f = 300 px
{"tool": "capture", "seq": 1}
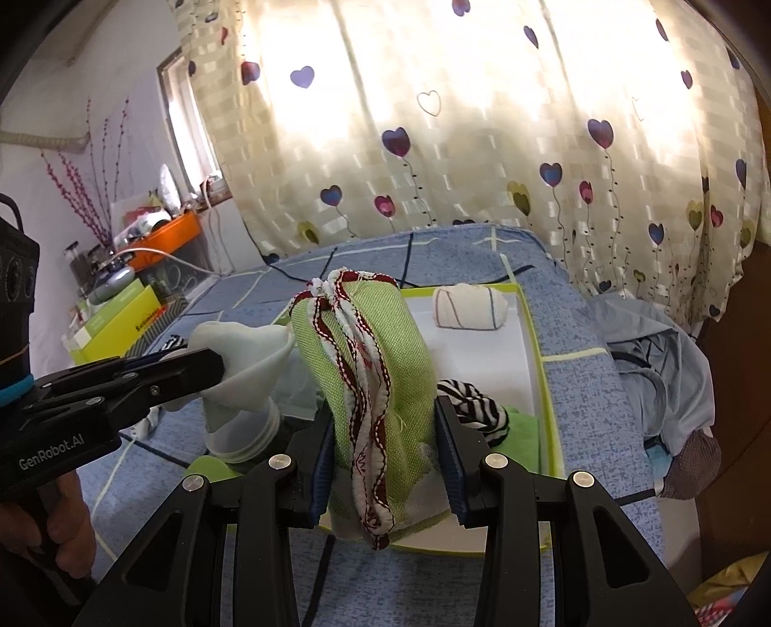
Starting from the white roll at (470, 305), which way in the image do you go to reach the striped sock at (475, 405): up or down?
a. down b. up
a

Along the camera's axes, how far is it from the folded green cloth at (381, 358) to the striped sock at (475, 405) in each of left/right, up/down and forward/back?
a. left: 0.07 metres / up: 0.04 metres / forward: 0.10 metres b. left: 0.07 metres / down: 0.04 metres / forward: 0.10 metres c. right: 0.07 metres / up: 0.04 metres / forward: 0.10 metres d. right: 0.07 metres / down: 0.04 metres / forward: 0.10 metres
d

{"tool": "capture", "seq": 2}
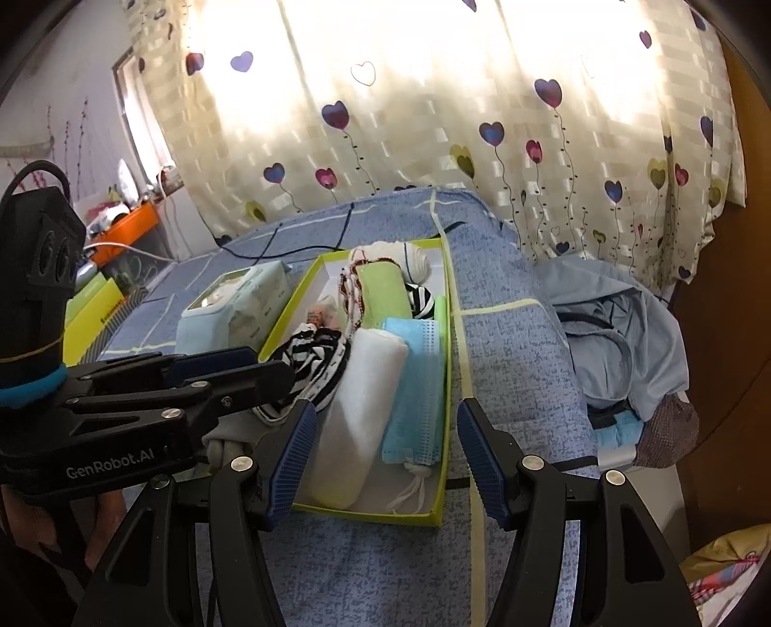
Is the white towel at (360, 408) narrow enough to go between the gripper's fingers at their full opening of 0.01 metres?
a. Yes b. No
b

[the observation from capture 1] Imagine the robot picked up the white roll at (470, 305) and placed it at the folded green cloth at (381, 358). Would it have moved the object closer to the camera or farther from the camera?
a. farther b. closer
b

